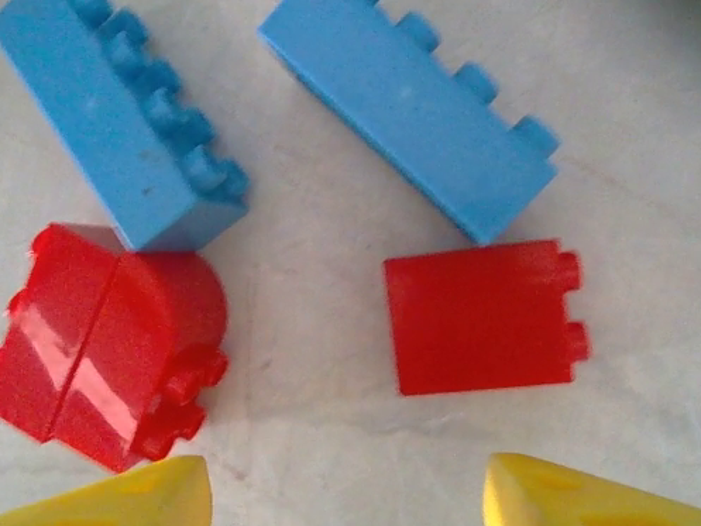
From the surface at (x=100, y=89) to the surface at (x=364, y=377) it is 9.1 cm.
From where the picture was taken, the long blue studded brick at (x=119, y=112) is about 11.8 cm away.
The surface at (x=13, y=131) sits 15.8 cm from the camera.
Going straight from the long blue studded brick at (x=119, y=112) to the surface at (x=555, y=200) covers 10.1 cm.
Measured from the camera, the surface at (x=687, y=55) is 12.8 cm away.
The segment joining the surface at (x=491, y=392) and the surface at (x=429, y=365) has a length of 2.4 cm.
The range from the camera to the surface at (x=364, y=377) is 14.2 cm.
